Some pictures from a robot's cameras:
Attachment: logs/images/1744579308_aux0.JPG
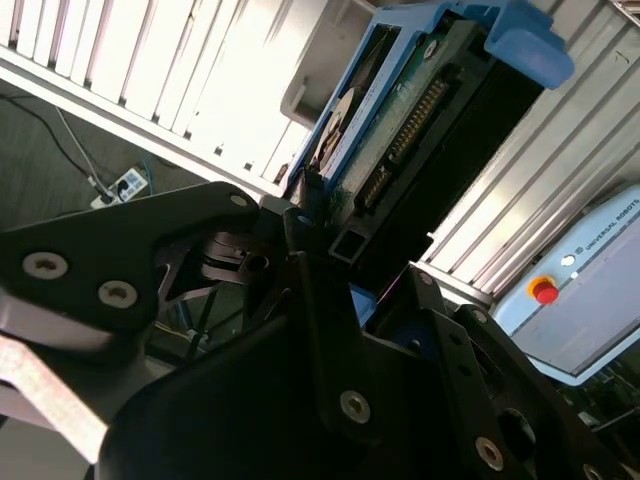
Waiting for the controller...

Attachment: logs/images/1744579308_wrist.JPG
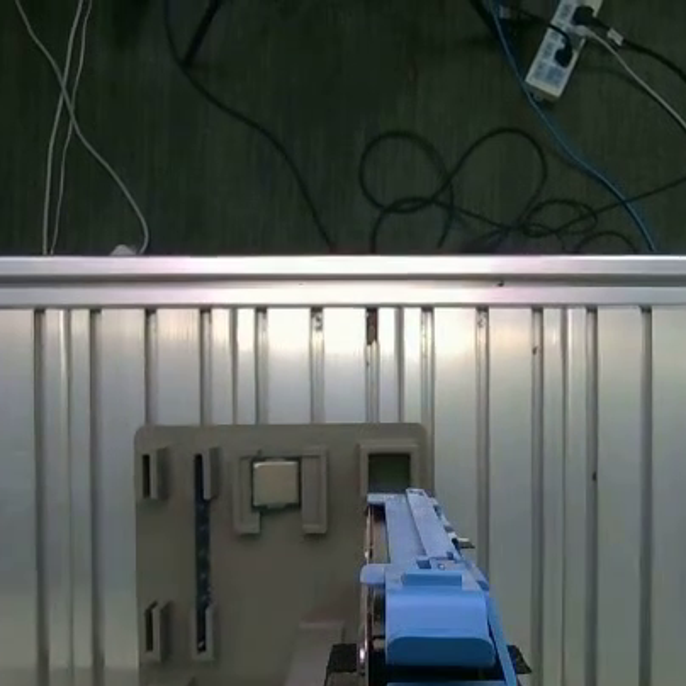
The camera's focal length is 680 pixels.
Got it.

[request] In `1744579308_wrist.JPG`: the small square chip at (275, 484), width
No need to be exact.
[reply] 3 cm
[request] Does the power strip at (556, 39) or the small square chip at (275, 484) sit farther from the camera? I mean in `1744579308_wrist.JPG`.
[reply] The power strip
